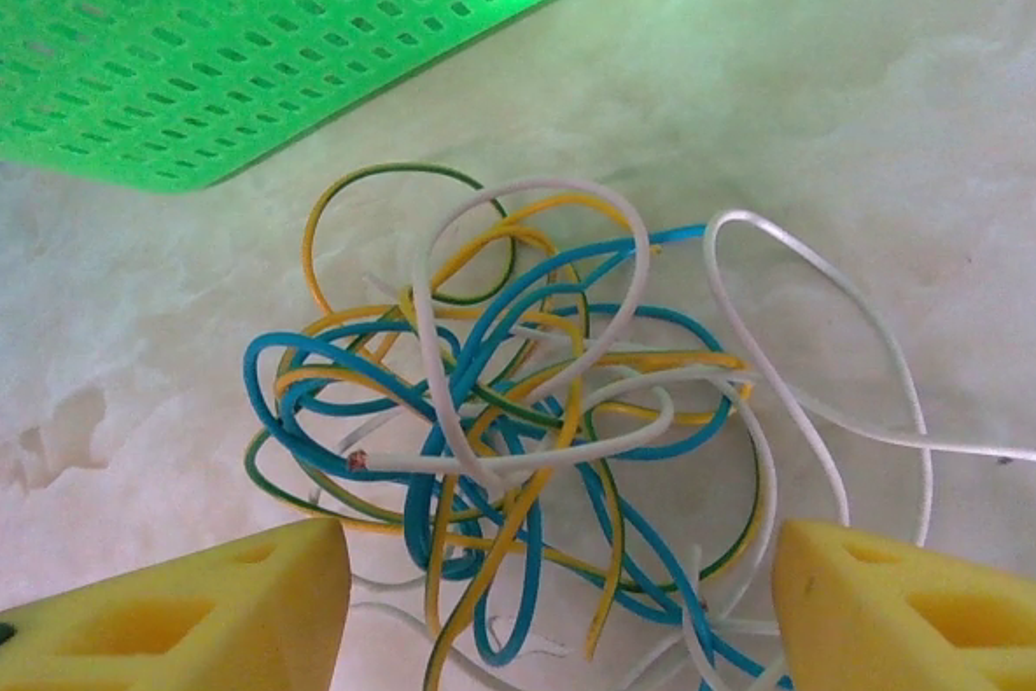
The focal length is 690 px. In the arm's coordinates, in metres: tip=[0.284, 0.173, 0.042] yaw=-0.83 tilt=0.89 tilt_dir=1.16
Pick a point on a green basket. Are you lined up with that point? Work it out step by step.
Green basket: pixel (195, 14)
Spot straight below the gripper: (627, 550)
Error right in the image ≈ -0.066 m
Error up in the image ≈ 0.097 m
Image right, in the arm's axes = (cos(yaw), sin(yaw)) = (cos(-0.83), sin(-0.83)) = (0.675, -0.738)
Image up, in the arm's axes = (-sin(yaw), cos(yaw)) = (0.738, 0.675)
Move = error right * image right + error up * image up = -0.066 * (0.675, -0.738) + 0.097 * (0.738, 0.675) = (0.027, 0.114) m
Target = tip + move = (0.284, 0.173) + (0.027, 0.114) = (0.311, 0.287) m
Distance to move = sqrt(0.027^2 + 0.114^2) = 0.117 m
Lined up (within 0.02 m)? 0.117 >= 0.02, so no
